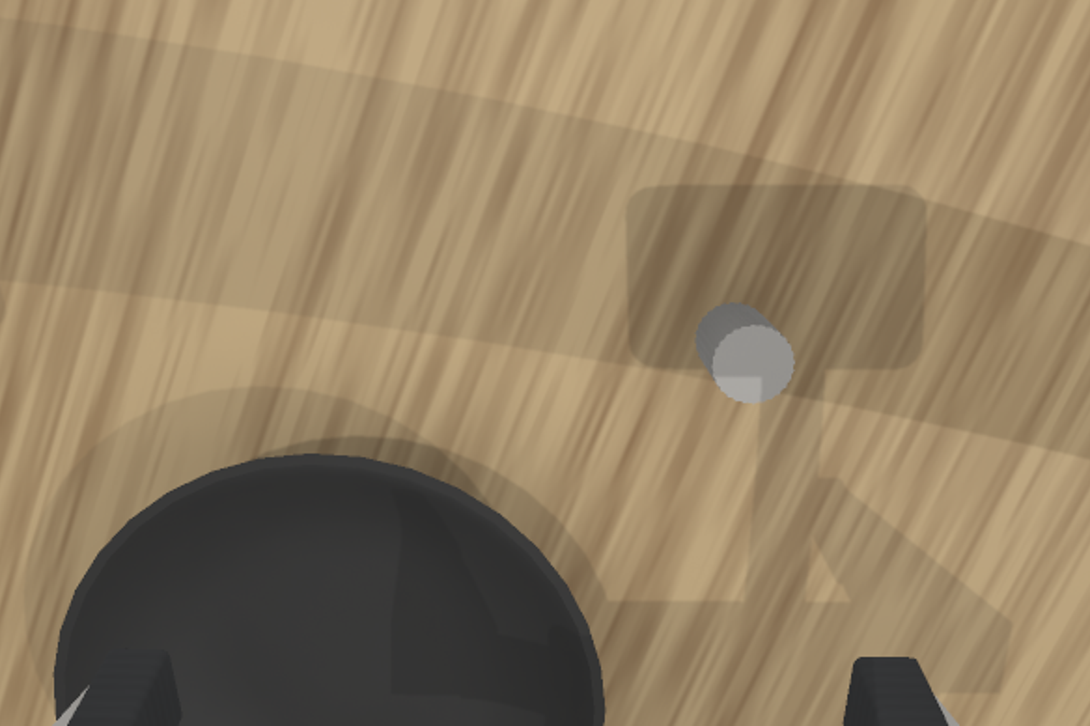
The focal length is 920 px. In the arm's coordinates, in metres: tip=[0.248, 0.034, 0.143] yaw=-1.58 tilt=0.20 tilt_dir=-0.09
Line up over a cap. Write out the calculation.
Cap: pixel (743, 353)
Where the gripper would land: (518, 386)
Gap right in the image ≈ 0.058 m
Gap up in the image ≈ 0.017 m
Image right, in the arm's axes = (cos(yaw), sin(yaw)) = (cos(-1.58), sin(-1.58)) = (-0.009, -1.000)
Image up, in the arm's axes = (-sin(yaw), cos(yaw)) = (1.000, -0.009)
Move = gap right × image right + gap up × image up = 0.058 × (-0.009, -1.000) + 0.017 × (1.000, -0.009) = (0.016, -0.058) m
New position = tip + move = (0.248, 0.034) + (0.016, -0.058) = (0.264, -0.024) m
Distance to move = √(0.016² + (-0.058)²) = 0.060 m
Lined up already (within 0.02 m)? 0.060 ≥ 0.02, so no
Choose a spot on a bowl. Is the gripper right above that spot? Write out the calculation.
Bowl: pixel (336, 603)
Where the gripper would land: (518, 386)
Gap right in the image ≈ -0.055 m
Gap up in the image ≈ -0.067 m
Image right, in the arm's axes = (cos(yaw), sin(yaw)) = (cos(-1.58), sin(-1.58)) = (-0.009, -1.000)
Image up, in the arm's axes = (-sin(yaw), cos(yaw)) = (1.000, -0.009)
Move = gap right × image right + gap up × image up = -0.055 × (-0.009, -1.000) + (-0.067) × (1.000, -0.009) = (-0.067, 0.056) m
New position = tip + move = (0.248, 0.034) + (-0.067, 0.056) = (0.181, 0.090) m
Distance to move = √((-0.067)² + 0.056²) = 0.087 m
Lined up (within 0.02 m)? 0.087 ≥ 0.02, so no
